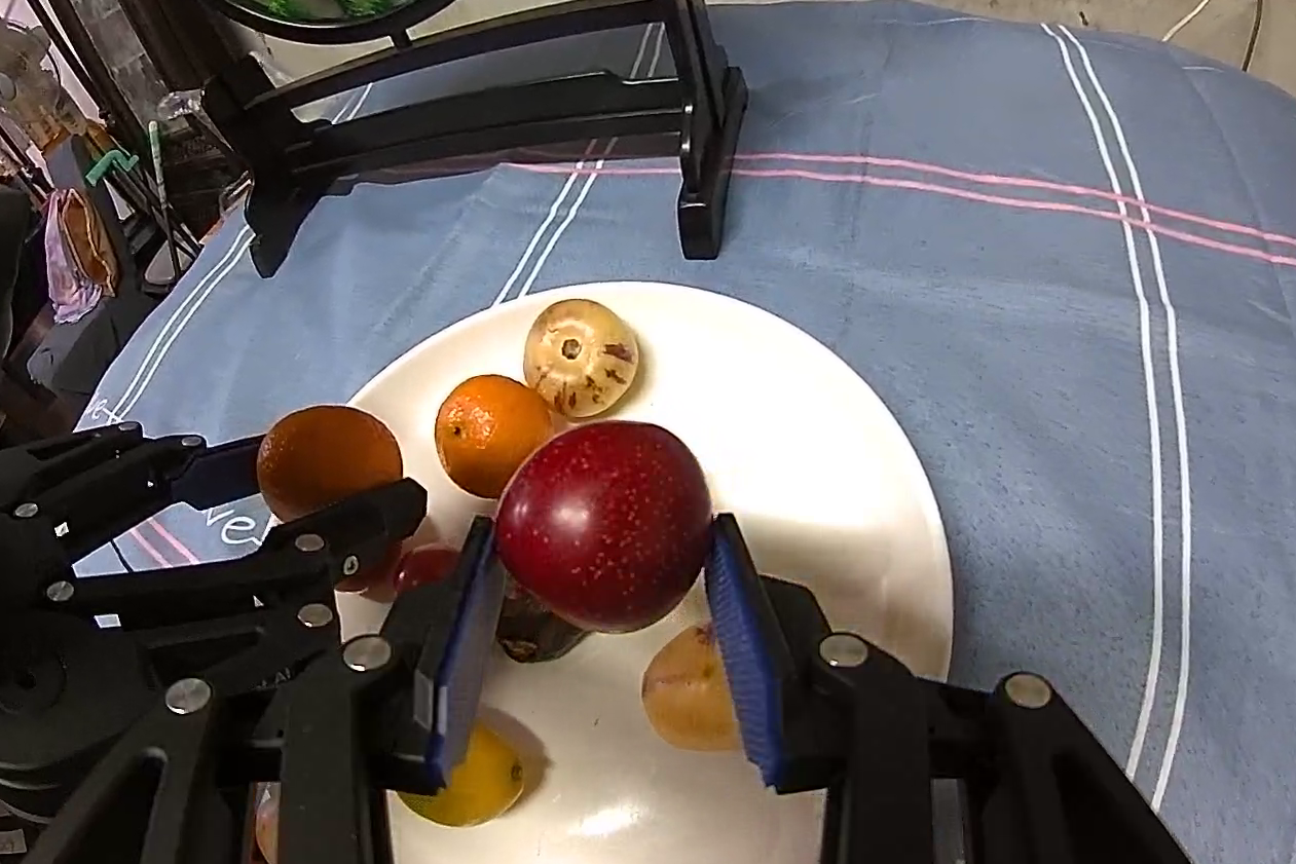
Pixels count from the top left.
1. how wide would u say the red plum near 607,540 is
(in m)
Edge to edge, the red plum near 607,540 spans 0.037 m.
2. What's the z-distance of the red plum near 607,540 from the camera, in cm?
The z-distance from the camera to the red plum near 607,540 is 9.9 cm.
